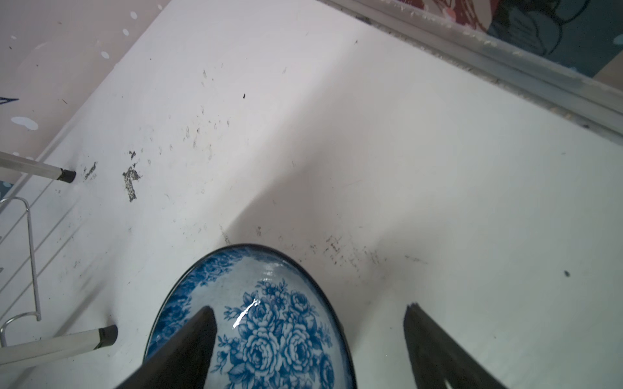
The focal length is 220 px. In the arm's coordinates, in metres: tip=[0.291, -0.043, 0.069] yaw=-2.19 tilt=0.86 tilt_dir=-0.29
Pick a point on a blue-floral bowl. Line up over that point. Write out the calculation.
Blue-floral bowl: at (280, 346)
Where the gripper would land: (338, 300)
Gap right in the image ~ -0.037 m
Gap up in the image ~ -0.025 m
Image right, in the arm's axes = (cos(yaw), sin(yaw)) = (cos(-2.19), sin(-2.19)) = (-0.580, -0.814)
Image up, in the arm's axes = (-sin(yaw), cos(yaw)) = (0.814, -0.580)
Move = gap right * image right + gap up * image up = -0.037 * (-0.580, -0.814) + (-0.025) * (0.814, -0.580) = (0.001, 0.045) m
Goal = tip + move = (0.291, -0.043) + (0.001, 0.045) = (0.292, 0.002) m
Length of the move = sqrt(0.001**2 + 0.045**2) = 0.045 m
Lined up already (within 0.02 m)? 0.045 >= 0.02, so no
